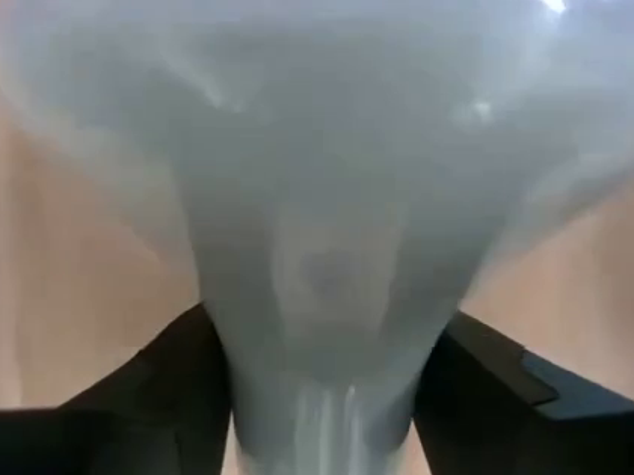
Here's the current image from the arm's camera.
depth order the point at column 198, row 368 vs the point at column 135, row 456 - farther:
the point at column 198, row 368
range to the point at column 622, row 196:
13.3 cm
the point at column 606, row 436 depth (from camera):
4.8 cm
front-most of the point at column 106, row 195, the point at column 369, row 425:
the point at column 369, row 425
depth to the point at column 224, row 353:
8.2 cm
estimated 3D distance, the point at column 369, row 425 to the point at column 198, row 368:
3.7 cm
